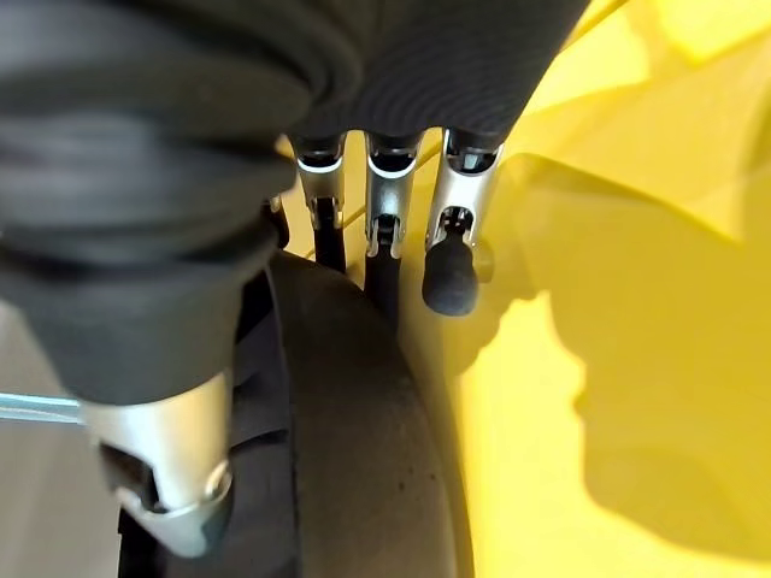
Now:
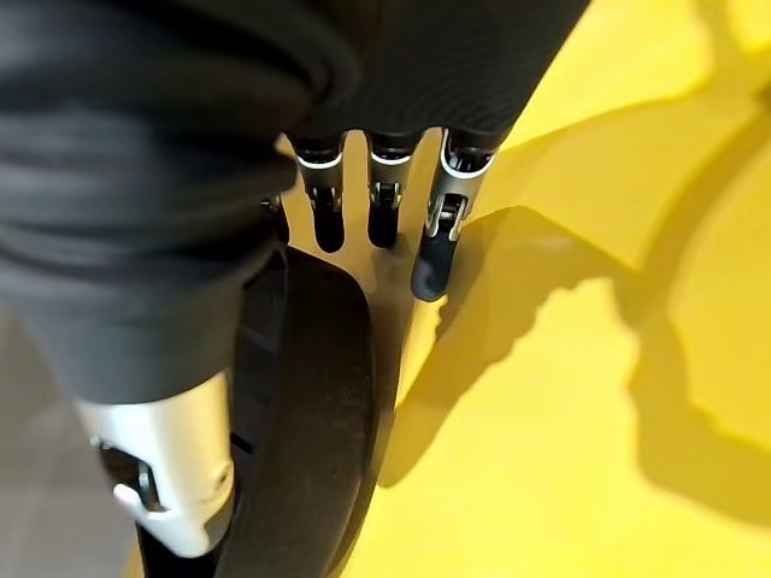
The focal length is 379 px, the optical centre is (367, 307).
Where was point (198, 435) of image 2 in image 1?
on the gripper
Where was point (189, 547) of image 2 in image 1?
on the gripper
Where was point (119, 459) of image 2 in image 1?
on the gripper
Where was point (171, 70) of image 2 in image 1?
on the gripper
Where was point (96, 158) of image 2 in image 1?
on the gripper
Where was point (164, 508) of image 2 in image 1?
on the gripper
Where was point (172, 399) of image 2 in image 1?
on the gripper
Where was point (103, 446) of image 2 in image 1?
on the gripper
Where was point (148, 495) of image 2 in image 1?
on the gripper
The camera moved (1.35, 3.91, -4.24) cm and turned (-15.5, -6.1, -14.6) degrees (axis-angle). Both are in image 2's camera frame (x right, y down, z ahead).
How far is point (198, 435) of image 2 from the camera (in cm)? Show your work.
Match in image 1: it moves with the camera, so can't triangulate
Estimated depth ≈ 7.0 cm
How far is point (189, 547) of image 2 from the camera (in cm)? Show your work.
Match in image 1: it moves with the camera, so can't triangulate
Estimated depth ≈ 8.5 cm
